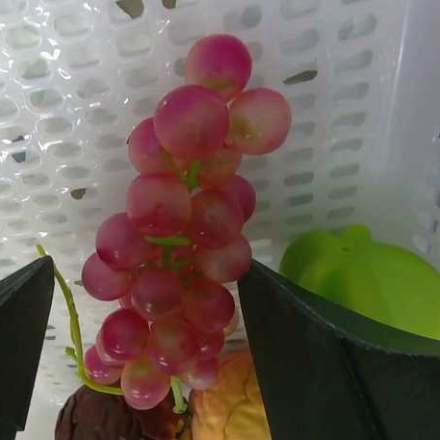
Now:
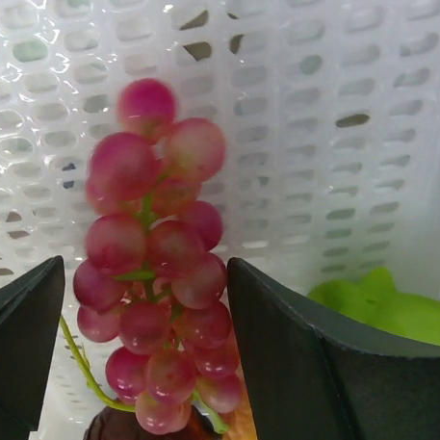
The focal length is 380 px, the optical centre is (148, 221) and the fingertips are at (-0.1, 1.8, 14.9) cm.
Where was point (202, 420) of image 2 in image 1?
[172, 398]
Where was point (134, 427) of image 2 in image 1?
[104, 404]
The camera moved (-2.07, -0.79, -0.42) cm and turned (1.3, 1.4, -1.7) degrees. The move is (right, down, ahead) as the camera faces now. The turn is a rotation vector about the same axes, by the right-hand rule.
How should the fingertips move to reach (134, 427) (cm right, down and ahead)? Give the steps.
In image 1: (104, 404)
Lens distortion: small
With the camera's turn undone = (104, 404) rotated by (-1.3, -1.4, 1.7) degrees = (88, 414)
Shift in x = 88 − 134 = -46 px
Pixels from centre = 88 − 148 = -60 px
Depth = (focal length × move right − pixels from centre × move ahead) / shift = (380 × (-2.07) − (-60) × (-0.42)) / (-46) = (-786.6 − 25.2) / (-46) = -811.8 / (-46) = 17.6 cm
Right of the camera = (x − centre x) × depth / focal length = (134 − 148) × 17.6 / 380 = -0.6 cm
Down from the camera = (y − centre y) × depth / focal length = (427 − 221) × 17.6 / 380 = 9.5 cm
From the fingertips = (right, down, depth) − fingertips = (-0.6, 9.5, 17.6) − (-0.1, 1.8, 14.9) = (-0.5, 7.7, 2.7) cm
Between the fingers? no
